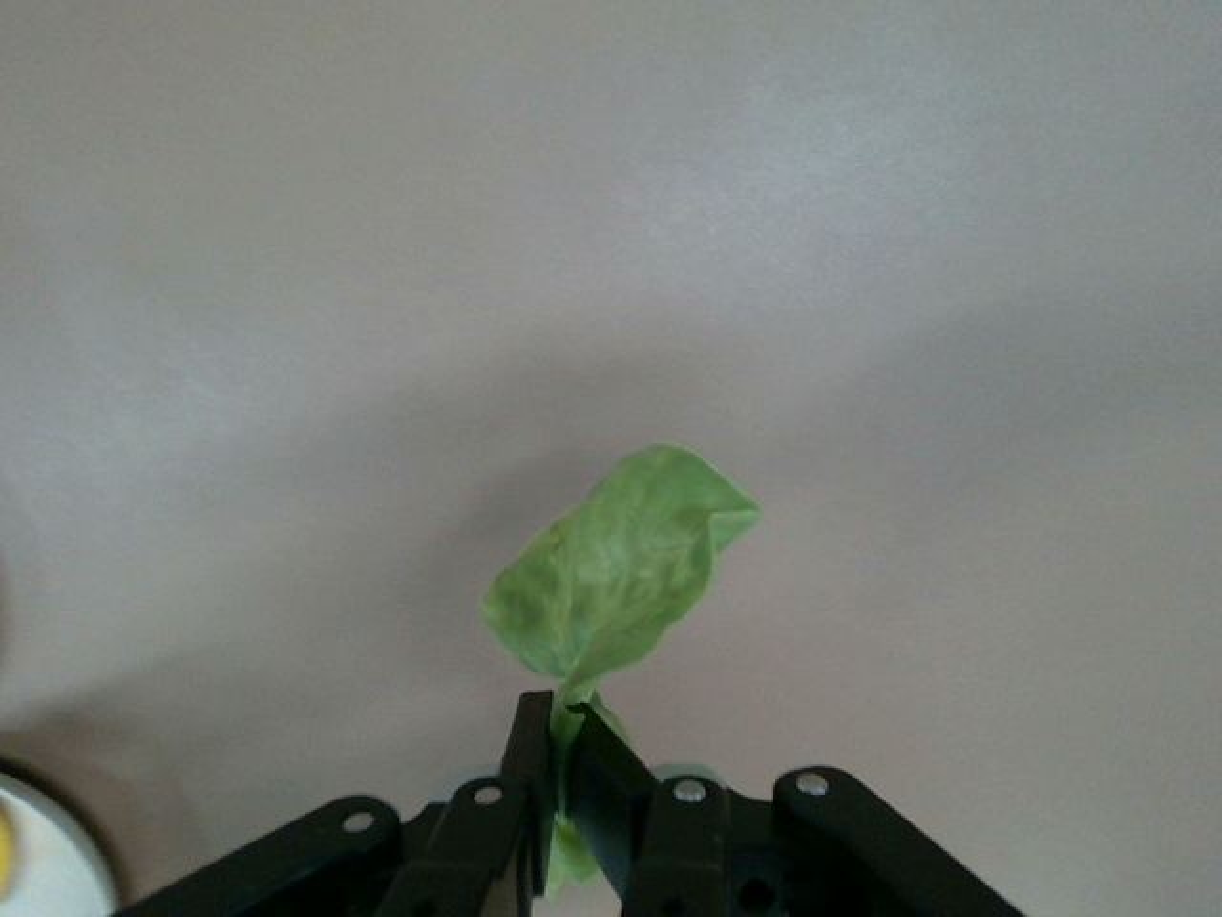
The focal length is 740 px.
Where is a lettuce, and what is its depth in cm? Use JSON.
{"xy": [592, 593], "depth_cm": 17.4}
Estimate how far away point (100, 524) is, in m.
0.396
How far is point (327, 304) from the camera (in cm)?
36.0
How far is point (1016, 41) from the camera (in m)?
0.313
